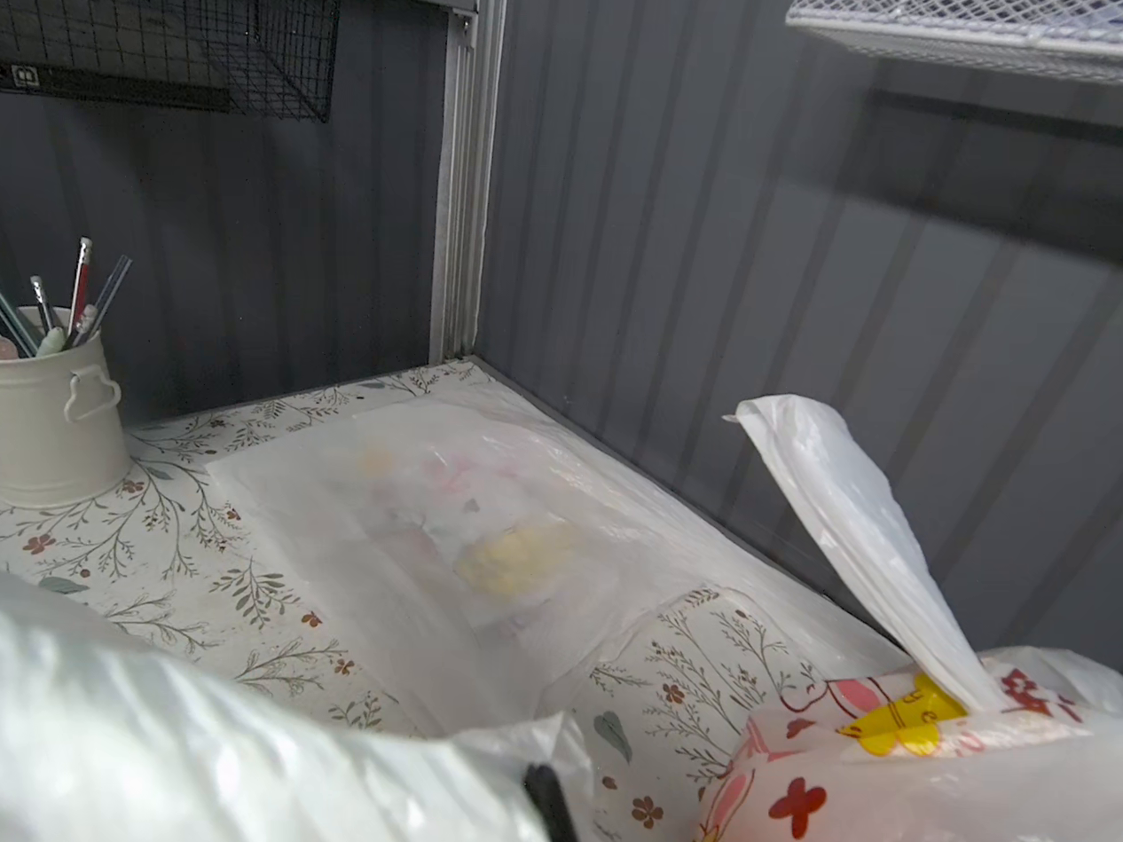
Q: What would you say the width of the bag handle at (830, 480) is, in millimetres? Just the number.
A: 33
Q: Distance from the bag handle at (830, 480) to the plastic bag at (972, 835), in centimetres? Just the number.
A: 12.0
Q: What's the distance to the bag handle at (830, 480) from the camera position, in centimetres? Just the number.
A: 24.8
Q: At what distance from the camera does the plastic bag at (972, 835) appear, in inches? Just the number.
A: 7.5
